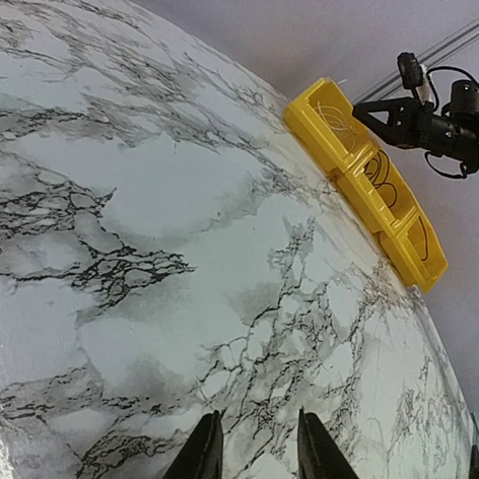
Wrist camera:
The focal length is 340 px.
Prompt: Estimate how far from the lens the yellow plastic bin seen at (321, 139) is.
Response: 17.2 inches.

